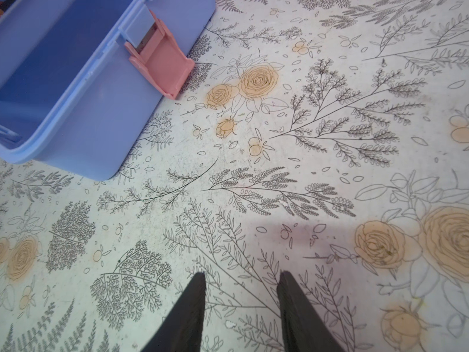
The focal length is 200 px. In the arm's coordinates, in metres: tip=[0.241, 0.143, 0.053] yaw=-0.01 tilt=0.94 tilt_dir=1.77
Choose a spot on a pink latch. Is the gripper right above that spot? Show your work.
Pink latch: at (160, 60)
Where the gripper would land: (257, 280)
Error right in the picture ≈ -0.081 m
Error up in the picture ≈ 0.181 m
Picture right, in the arm's axes = (cos(yaw), sin(yaw)) = (cos(-0.01), sin(-0.01)) = (1.000, -0.010)
Picture up, in the arm's axes = (-sin(yaw), cos(yaw)) = (0.010, 1.000)
Move = error right × picture right + error up × picture up = -0.081 × (1.000, -0.010) + 0.181 × (0.010, 1.000) = (-0.079, 0.182) m
New position = tip + move = (0.241, 0.143) + (-0.079, 0.182) = (0.162, 0.325) m
Length of the move = √((-0.079)² + 0.182²) = 0.198 m
Lined up (within 0.02 m)? 0.198 ≥ 0.02, so no
